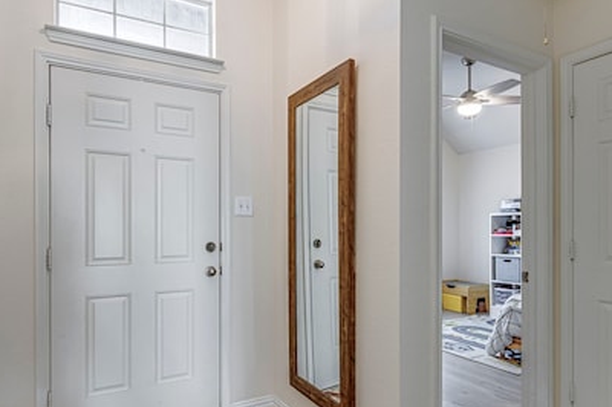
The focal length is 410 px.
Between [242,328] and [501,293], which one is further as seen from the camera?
[501,293]

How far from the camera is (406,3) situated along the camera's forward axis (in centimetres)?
176

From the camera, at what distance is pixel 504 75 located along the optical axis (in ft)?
16.3

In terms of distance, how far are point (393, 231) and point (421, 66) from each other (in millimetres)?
695

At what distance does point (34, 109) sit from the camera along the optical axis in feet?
6.85

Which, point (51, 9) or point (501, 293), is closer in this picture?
point (51, 9)

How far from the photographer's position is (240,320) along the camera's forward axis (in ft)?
8.26

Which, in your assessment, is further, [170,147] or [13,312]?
[170,147]

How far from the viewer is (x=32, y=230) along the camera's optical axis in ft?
6.61

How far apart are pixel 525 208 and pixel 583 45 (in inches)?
33.3

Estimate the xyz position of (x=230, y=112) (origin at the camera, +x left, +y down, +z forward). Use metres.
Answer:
(0.47, -0.55, 2.61)

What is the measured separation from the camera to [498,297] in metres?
6.18

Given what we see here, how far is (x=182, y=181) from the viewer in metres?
2.43

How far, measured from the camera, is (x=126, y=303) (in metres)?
2.20

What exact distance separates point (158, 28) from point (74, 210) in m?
1.19

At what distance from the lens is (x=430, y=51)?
180 centimetres

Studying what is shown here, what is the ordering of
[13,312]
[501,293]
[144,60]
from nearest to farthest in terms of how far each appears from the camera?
[13,312]
[144,60]
[501,293]

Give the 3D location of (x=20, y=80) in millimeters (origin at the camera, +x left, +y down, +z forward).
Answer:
(1418, -597, 2076)

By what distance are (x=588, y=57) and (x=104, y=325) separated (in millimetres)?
2847

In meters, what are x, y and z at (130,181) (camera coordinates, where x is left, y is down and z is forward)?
(0.98, -0.11, 2.28)

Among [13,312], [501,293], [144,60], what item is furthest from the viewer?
[501,293]

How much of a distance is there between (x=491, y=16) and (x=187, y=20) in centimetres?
172

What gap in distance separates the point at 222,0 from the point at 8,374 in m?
2.41
